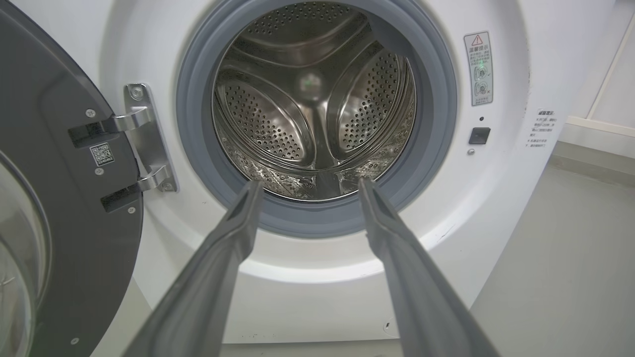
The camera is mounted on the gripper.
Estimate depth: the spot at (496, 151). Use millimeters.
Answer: around 315 millimeters
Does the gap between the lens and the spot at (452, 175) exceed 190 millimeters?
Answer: yes
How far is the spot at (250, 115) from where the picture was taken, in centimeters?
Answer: around 69.1 centimeters
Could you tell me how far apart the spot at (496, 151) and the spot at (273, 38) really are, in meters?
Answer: around 0.527 meters
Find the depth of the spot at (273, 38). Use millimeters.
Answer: around 586 millimeters
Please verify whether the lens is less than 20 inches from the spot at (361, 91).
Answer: no
